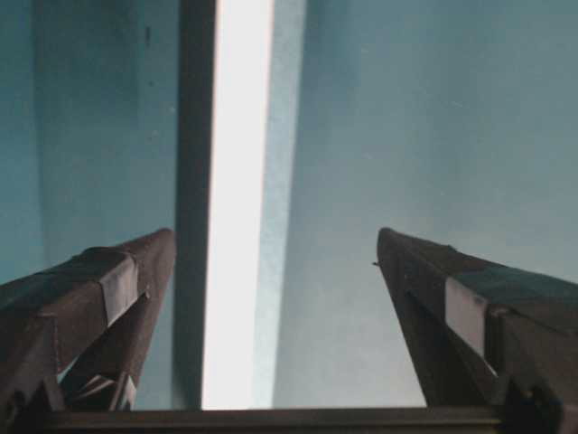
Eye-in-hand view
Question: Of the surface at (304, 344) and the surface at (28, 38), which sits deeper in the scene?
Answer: The surface at (304, 344) lies farther out.

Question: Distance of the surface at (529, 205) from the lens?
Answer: 21.4 cm from the camera.

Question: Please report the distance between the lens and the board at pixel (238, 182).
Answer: The depth is 21.3 cm.

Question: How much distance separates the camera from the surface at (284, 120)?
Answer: I'd estimate 21.0 cm.

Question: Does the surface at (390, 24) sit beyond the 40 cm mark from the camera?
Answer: Nope

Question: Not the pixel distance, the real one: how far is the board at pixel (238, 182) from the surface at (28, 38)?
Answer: Roughly 8.8 cm.

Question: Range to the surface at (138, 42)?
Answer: Close to 19.9 cm.

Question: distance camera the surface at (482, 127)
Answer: Looks like 20.9 cm.

